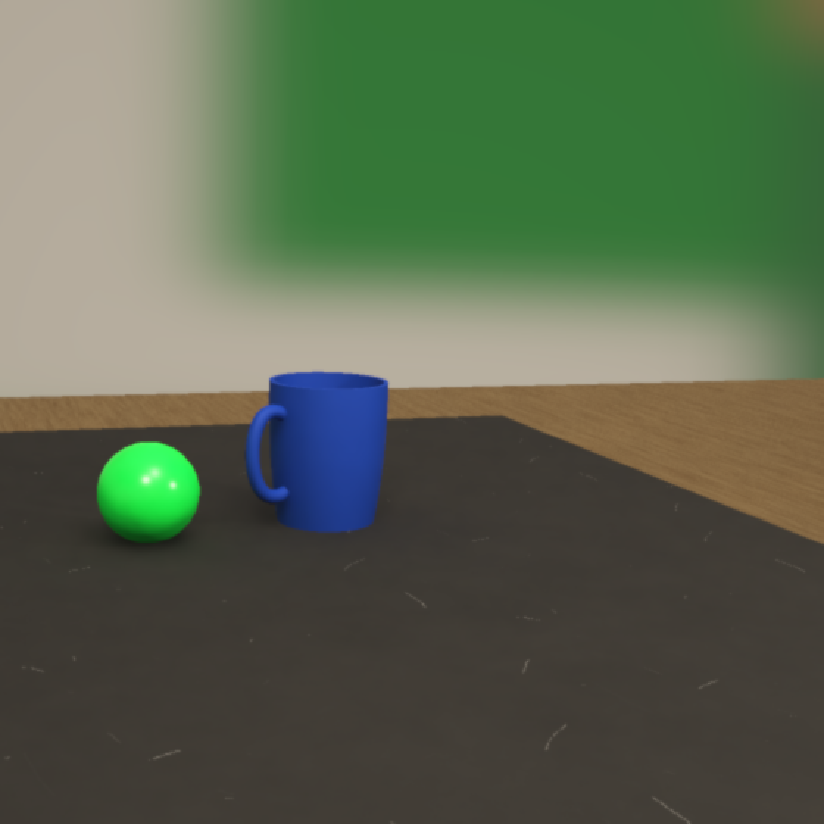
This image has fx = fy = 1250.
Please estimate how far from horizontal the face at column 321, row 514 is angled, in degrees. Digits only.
82
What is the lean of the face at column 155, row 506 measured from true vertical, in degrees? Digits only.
3
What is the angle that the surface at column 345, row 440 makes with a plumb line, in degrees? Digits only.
3
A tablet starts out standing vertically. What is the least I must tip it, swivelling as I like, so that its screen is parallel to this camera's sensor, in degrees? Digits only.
10
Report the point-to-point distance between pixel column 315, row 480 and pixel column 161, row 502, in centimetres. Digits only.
11.5
